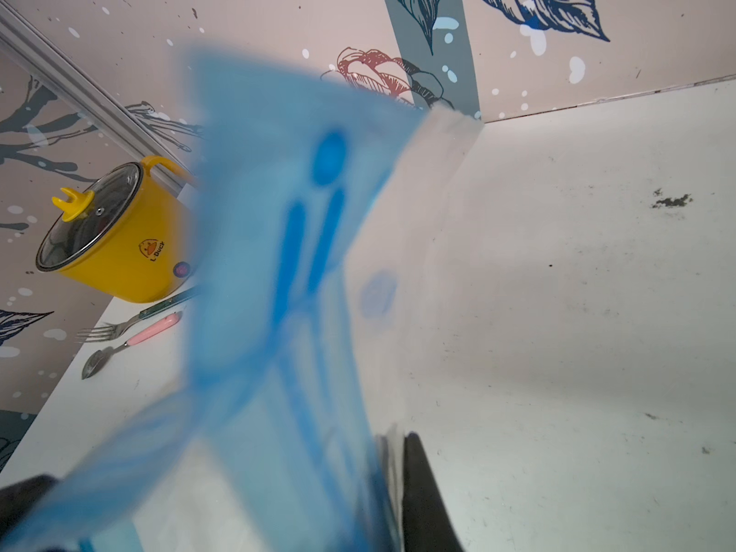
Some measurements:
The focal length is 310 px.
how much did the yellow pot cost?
i can't tell what it cost just from the photo.
Seen from the camera, which is farther off, the desk at column 624, row 382 or the pot at column 122, row 258?
pot
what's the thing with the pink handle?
it's a spoon with a metal head.
Checking: how far is the desk at column 624, row 382 from the surface at column 102, row 284 (meters)? Just the number.
0.597
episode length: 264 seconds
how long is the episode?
264 seconds
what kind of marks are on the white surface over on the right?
it has a few small dark specks and a blackish scuffed patch.
Is the camera closer to the surface at column 443, row 67 than to the surface at column 526, row 359?
No.
